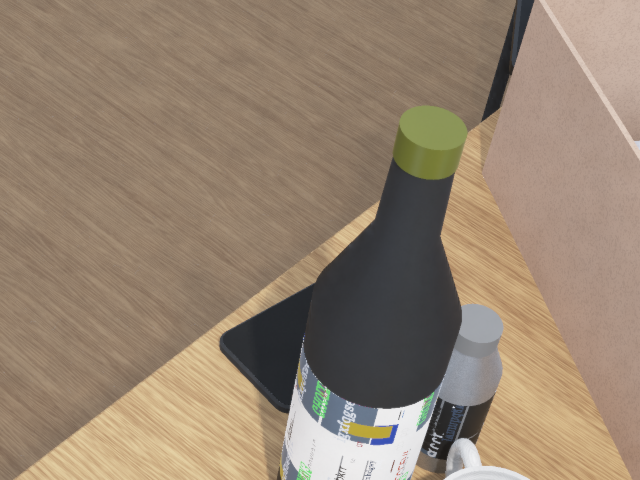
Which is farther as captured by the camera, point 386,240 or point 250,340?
point 250,340

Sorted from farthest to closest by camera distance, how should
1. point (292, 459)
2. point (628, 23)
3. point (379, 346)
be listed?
point (628, 23) → point (292, 459) → point (379, 346)

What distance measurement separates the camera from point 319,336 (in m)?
0.597

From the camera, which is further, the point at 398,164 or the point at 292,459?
the point at 292,459

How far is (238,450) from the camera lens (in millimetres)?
757

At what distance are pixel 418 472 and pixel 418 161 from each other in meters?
0.302

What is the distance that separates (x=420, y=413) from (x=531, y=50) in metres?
0.352

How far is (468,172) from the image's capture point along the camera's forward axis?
977mm

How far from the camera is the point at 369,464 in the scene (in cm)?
64.0

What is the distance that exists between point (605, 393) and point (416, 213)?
324 mm

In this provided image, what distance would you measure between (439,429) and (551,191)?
21.5cm

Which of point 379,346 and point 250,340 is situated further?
point 250,340

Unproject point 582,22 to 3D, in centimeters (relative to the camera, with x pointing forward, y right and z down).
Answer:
(88.3, 19.1, -15.8)

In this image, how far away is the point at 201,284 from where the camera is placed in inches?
83.87

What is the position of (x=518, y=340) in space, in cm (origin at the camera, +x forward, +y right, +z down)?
(85.5, 14.0, 7.1)

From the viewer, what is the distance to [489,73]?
269.3 centimetres

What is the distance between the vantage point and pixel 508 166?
928 mm

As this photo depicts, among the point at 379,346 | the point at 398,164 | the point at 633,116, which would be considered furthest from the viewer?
the point at 633,116

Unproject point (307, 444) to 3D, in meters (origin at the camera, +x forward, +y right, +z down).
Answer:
(0.649, -0.007, 0.109)

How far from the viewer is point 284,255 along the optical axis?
2208mm

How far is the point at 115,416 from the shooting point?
2.503ft

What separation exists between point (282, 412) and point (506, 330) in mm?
181
